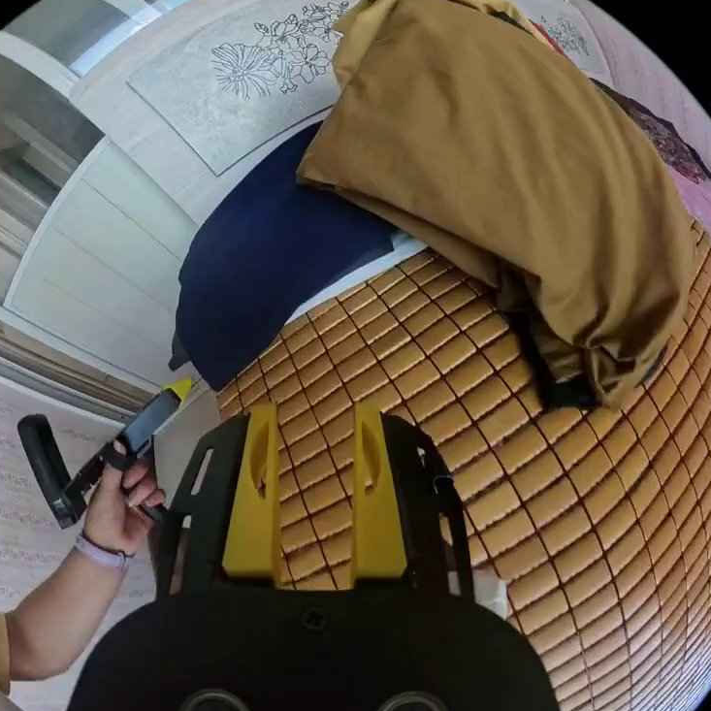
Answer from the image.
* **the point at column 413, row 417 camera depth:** 230 millimetres
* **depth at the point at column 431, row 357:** 248 millimetres
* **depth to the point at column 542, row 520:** 153 millimetres
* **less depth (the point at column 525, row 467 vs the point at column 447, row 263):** the point at column 525, row 467
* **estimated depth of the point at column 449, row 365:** 238 millimetres
